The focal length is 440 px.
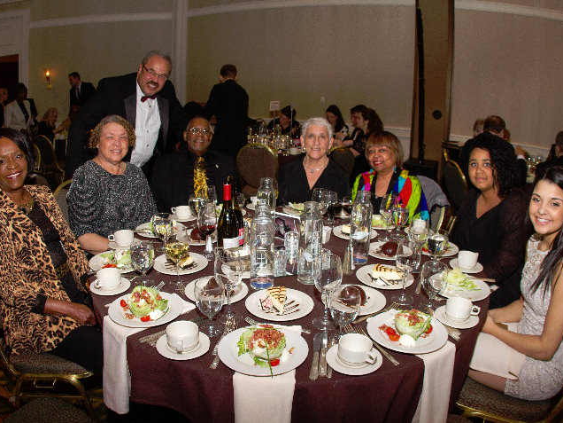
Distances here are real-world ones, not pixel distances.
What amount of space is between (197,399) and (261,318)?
358 mm

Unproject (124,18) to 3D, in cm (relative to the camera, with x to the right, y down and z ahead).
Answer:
(-349, -428, 973)

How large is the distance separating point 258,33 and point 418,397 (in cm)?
877

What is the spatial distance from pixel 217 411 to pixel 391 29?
790 cm

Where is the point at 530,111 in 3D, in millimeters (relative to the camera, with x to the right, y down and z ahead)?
(4057, -1630, 7238)

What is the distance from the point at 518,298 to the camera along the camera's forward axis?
2.33 meters

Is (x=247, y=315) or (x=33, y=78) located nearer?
(x=247, y=315)

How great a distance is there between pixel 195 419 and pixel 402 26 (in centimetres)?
787

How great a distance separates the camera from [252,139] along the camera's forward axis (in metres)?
6.83

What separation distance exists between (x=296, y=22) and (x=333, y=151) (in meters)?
4.44

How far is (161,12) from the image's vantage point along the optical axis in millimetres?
9630

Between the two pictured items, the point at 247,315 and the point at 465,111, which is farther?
the point at 465,111

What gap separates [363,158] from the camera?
5.96 m

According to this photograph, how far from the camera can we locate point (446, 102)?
609 cm

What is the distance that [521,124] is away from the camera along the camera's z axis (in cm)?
732

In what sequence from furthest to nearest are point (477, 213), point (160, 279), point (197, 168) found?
point (197, 168) > point (477, 213) > point (160, 279)

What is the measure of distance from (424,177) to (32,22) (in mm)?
10552

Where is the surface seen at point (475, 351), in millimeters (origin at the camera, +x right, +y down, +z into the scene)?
(804, 579, 1837)

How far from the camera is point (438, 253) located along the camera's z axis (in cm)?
213

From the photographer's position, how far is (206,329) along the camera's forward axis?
1545mm

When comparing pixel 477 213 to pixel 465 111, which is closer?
pixel 477 213

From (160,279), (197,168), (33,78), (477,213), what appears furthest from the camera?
(33,78)

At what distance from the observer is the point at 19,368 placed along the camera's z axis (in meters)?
1.92
